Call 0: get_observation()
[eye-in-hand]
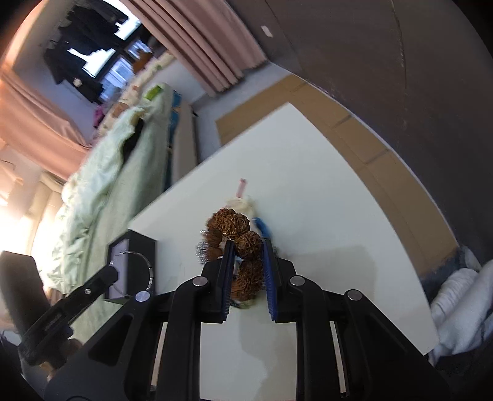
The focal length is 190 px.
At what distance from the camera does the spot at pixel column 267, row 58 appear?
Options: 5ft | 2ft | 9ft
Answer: 5ft
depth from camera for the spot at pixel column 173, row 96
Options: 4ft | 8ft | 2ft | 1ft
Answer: 4ft
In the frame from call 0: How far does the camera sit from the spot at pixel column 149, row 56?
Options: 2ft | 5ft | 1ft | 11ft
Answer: 5ft
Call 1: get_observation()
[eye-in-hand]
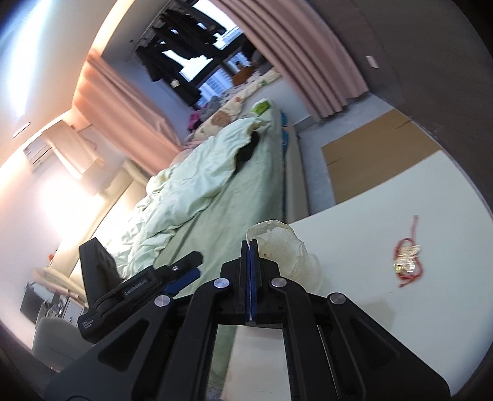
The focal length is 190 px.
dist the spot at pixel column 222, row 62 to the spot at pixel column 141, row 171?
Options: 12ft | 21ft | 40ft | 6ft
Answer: 6ft
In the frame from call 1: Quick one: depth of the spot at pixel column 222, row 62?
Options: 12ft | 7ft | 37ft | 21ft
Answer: 7ft
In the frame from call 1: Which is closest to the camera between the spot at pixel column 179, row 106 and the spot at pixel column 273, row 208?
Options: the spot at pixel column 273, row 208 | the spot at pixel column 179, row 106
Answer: the spot at pixel column 273, row 208
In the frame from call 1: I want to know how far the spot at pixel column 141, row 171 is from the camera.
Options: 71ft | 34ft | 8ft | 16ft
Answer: 8ft
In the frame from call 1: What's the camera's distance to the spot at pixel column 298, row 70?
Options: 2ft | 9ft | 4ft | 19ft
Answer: 4ft
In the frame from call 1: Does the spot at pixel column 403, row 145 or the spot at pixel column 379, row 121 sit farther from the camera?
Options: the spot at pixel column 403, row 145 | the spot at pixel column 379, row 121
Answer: the spot at pixel column 379, row 121
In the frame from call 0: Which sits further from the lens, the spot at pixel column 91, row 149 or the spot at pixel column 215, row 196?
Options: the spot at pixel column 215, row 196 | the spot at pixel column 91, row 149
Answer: the spot at pixel column 91, row 149
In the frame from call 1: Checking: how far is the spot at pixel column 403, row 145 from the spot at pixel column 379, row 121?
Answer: 1ft
